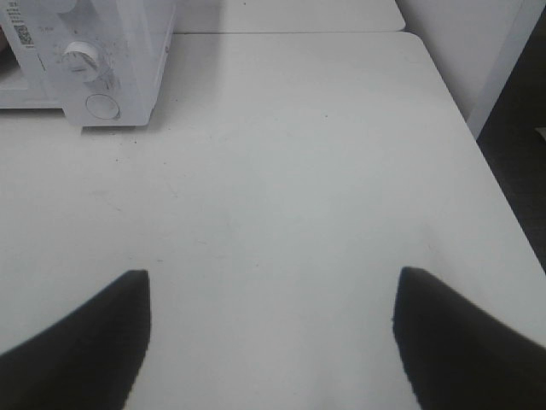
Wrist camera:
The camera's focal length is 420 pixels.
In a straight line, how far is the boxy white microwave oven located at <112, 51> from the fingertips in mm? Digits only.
399
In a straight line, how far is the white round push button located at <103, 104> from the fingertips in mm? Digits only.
436
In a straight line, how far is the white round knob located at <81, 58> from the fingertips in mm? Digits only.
395
